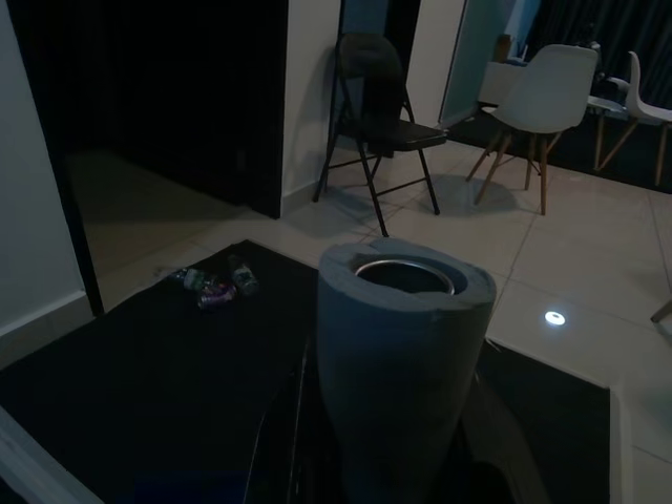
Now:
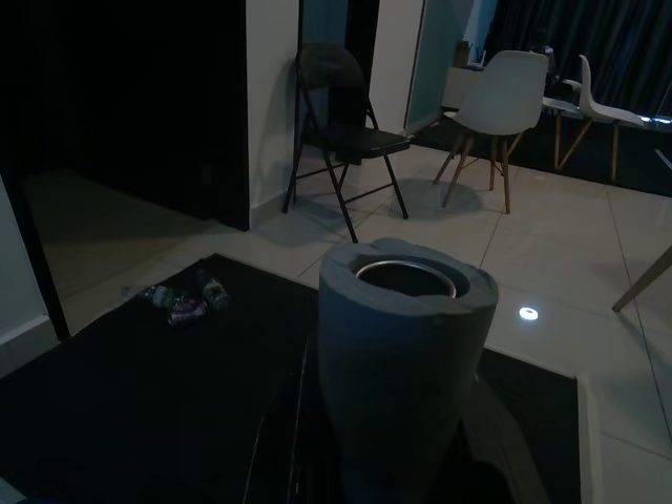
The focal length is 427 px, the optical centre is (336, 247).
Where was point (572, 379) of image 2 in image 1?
[605, 389]
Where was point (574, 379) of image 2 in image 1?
[607, 389]
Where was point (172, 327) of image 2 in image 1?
[201, 309]
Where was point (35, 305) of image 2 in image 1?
[73, 280]
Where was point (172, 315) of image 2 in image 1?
[202, 298]
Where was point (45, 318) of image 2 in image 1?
[82, 294]
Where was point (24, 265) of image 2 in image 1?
[66, 240]
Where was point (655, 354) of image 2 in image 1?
out of view
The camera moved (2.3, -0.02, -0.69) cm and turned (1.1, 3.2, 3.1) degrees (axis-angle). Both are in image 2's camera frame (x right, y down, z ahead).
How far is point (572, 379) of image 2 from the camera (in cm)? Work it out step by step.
In image 1: (605, 389)
Lens distortion: small
Corrected for the turn = (605, 389) rotated by (-1.1, -3.2, -3.1) degrees = (581, 380)
Disparity in x = 581 - 572 = 9 px, too small to triangulate
Depth by eye: about 130.0 cm
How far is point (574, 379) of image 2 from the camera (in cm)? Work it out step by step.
In image 1: (607, 389)
Lens distortion: small
Corrected for the turn = (607, 389) rotated by (-1.1, -3.2, -3.1) degrees = (583, 379)
Disparity in x = 583 - 574 = 9 px, too small to triangulate
Depth by eye: about 130.2 cm
